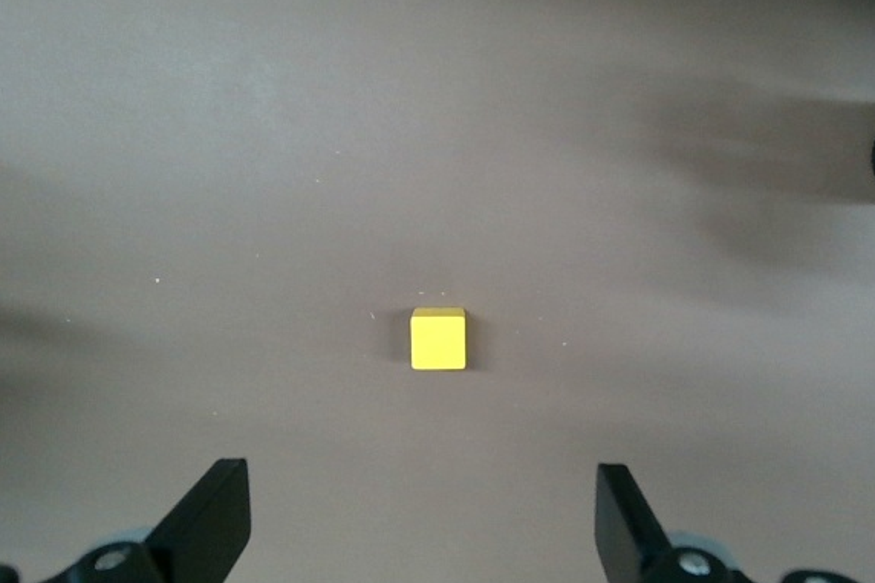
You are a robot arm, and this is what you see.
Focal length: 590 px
> camera to the yellow block at 438,329 distance pls
54.1 centimeters
> To grasp the yellow block at 438,329, what opening width is needed?
5.0 centimeters
